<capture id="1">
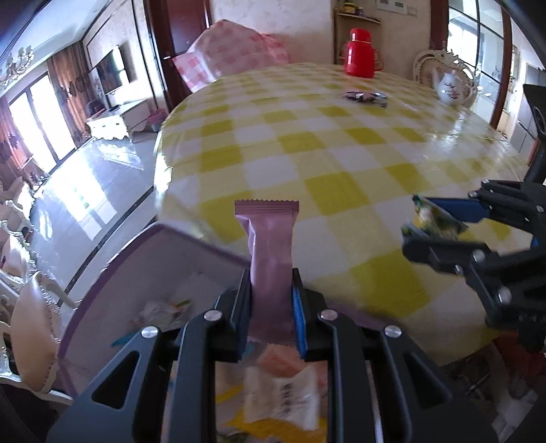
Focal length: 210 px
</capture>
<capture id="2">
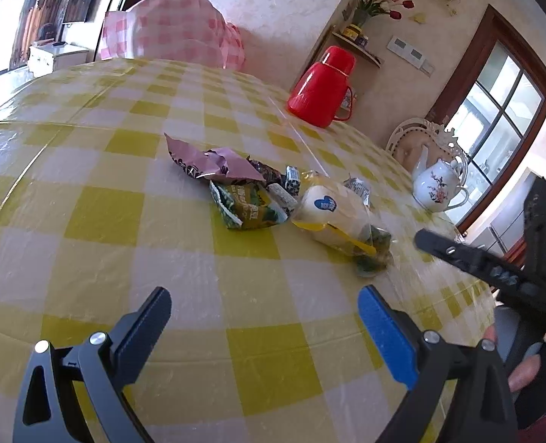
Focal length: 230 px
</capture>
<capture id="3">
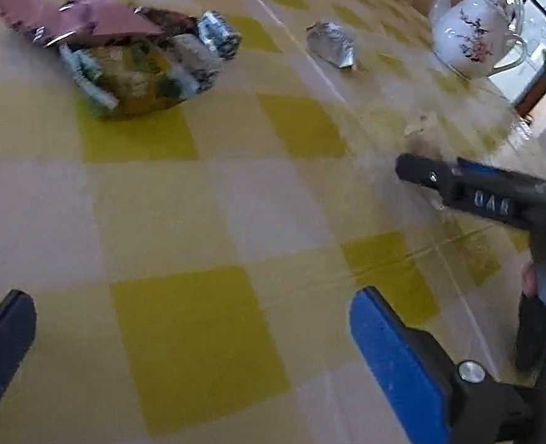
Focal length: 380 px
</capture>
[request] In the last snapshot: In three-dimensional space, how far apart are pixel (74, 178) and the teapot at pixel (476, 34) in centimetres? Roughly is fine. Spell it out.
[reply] Sixty-two centimetres
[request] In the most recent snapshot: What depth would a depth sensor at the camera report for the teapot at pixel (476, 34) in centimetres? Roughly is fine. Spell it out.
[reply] Fifty centimetres
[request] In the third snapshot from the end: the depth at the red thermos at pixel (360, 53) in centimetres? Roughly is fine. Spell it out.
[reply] Sixty centimetres
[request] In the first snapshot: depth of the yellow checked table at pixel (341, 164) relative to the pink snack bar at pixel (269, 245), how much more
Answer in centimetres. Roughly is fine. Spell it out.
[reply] Fourteen centimetres
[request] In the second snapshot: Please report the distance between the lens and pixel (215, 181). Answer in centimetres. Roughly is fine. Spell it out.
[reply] Nineteen centimetres
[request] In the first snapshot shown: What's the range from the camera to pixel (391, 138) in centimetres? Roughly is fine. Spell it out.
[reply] Twenty-nine centimetres
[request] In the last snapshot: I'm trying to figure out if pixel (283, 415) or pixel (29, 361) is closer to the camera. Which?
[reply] Pixel (29, 361)
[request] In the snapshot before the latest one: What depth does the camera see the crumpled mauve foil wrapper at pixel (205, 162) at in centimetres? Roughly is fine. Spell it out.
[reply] Twenty centimetres
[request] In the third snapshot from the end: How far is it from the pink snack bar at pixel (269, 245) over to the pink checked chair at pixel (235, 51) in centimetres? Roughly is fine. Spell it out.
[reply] One hundred forty centimetres
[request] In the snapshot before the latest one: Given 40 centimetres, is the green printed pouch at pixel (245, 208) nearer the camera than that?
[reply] Yes
